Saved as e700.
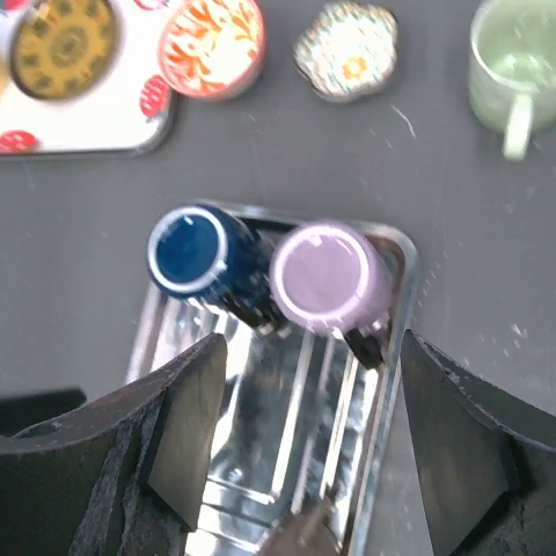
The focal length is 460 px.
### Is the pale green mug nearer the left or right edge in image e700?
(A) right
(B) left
A

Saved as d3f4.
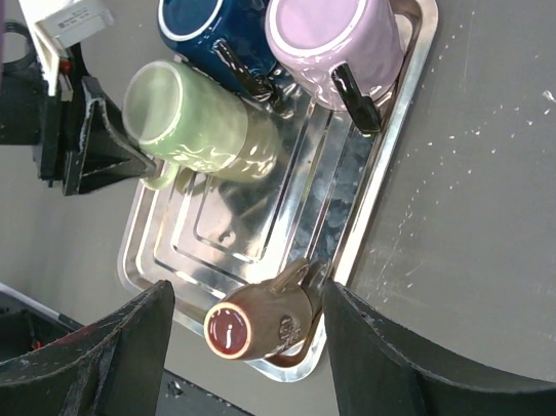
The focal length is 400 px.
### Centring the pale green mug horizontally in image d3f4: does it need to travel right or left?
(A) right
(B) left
A

